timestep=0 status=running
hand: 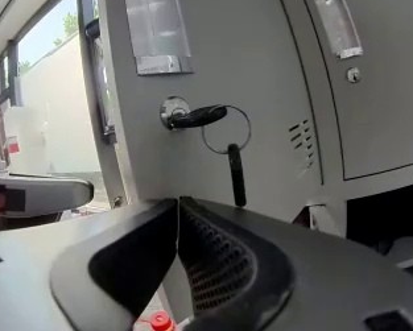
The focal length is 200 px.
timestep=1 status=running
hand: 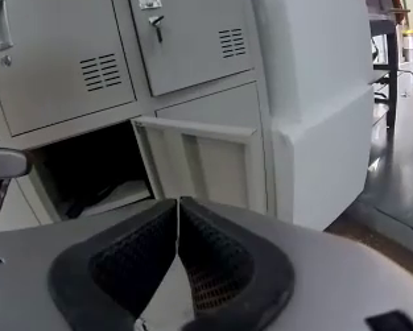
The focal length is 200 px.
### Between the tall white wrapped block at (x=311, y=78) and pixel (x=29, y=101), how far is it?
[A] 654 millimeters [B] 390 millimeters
A

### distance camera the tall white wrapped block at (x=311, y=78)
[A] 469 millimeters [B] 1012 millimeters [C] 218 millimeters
A

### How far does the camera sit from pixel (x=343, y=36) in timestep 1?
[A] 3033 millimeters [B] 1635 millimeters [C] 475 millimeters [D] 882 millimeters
C

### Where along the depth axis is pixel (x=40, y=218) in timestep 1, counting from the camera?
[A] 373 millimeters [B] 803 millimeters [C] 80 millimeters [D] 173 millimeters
A

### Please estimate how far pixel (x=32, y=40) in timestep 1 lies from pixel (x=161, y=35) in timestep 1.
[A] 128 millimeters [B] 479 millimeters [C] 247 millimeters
C

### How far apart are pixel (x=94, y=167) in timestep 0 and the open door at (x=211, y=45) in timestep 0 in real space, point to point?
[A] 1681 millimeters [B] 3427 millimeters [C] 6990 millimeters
A

